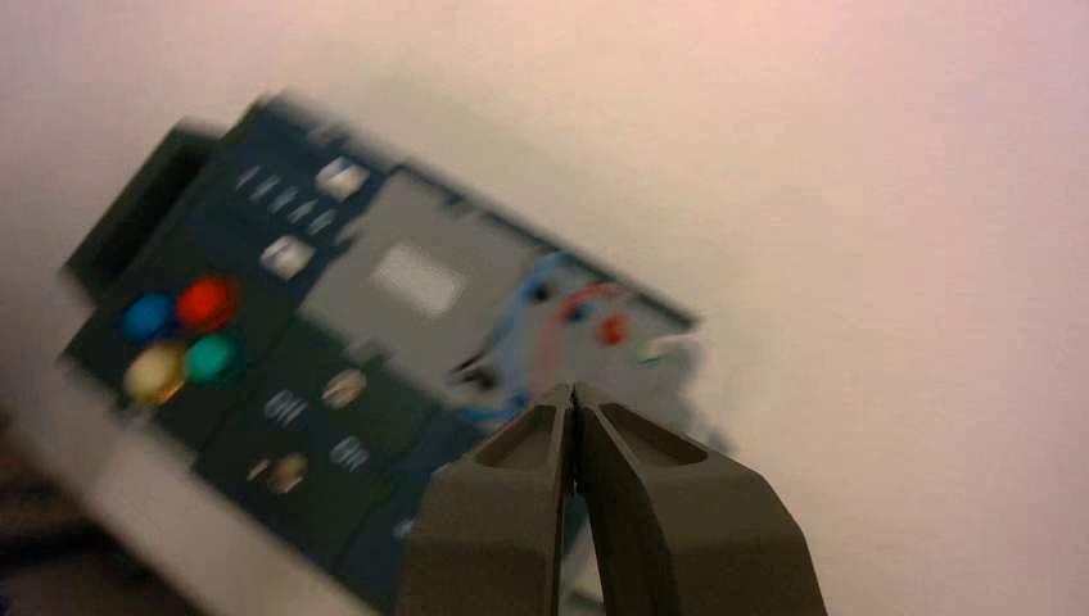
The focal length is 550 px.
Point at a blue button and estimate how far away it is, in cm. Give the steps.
Pixel: (149, 315)
Opposite edges: (123, 317), (171, 317)
Size in pixels = 171 - 123 = 48 px
Actual size: about 2.7 cm
Distance = focal length * actual size / size in pixels = 550 * 2.7 / 48 = 30.9 cm
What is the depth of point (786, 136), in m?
0.40
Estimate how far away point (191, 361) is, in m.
0.30
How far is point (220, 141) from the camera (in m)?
0.34
